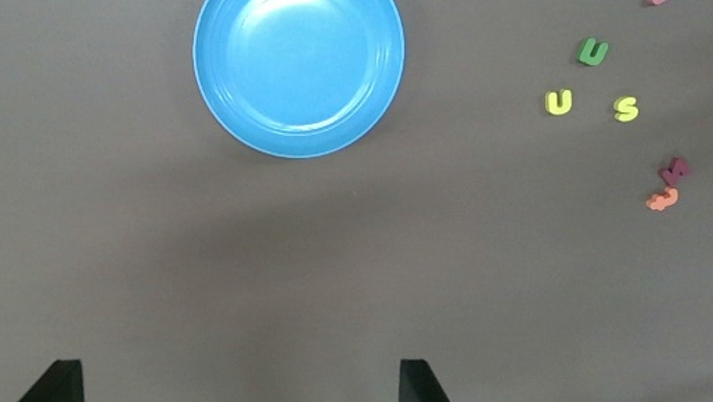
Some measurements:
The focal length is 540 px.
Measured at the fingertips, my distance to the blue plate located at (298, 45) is three hundred ninety-six millimetres.
